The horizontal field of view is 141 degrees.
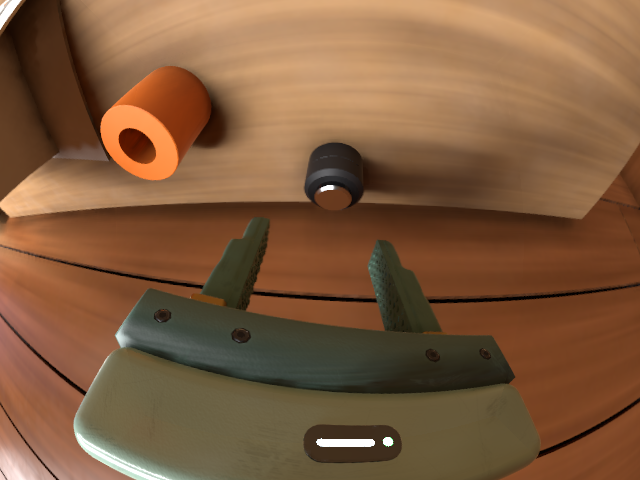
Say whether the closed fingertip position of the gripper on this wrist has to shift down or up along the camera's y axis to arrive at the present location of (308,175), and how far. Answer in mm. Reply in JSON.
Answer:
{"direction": "up", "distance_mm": 44}

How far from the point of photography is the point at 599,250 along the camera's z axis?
180 mm

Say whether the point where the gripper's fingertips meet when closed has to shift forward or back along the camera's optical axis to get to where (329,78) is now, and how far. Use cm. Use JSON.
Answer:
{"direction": "back", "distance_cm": 2.4}

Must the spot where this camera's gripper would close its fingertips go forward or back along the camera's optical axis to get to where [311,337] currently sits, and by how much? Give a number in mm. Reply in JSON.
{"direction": "back", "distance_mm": 92}

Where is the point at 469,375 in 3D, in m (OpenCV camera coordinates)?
(0.041, 0.037, 0.056)

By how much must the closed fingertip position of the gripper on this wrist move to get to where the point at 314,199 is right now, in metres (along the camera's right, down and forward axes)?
(-0.005, -0.030, 0.023)

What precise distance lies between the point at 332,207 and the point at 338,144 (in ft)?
0.14

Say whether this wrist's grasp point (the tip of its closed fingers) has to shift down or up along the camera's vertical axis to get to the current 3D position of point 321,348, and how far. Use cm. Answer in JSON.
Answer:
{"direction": "down", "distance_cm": 2.4}

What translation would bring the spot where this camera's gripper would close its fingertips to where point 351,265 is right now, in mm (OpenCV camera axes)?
(25, 19, 55)

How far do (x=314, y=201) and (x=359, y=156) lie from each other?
0.04 metres

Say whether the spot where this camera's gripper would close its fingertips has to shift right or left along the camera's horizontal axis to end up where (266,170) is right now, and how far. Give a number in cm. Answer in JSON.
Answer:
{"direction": "left", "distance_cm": 4.3}

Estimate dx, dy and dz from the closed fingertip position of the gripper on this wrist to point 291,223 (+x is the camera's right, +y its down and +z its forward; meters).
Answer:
(-0.027, -0.017, 0.083)

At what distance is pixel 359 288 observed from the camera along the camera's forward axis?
7.73 inches

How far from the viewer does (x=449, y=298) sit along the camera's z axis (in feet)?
0.61

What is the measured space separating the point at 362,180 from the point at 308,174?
0.04 metres

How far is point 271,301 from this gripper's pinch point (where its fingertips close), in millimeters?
75

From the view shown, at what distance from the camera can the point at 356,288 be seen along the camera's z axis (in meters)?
0.20

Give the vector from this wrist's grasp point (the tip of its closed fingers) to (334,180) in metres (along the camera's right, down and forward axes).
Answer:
(0.008, -0.039, 0.006)

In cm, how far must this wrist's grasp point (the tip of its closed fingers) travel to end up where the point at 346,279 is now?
6.0

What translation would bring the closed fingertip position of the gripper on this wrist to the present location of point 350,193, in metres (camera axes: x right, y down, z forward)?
(0.019, -0.032, 0.010)
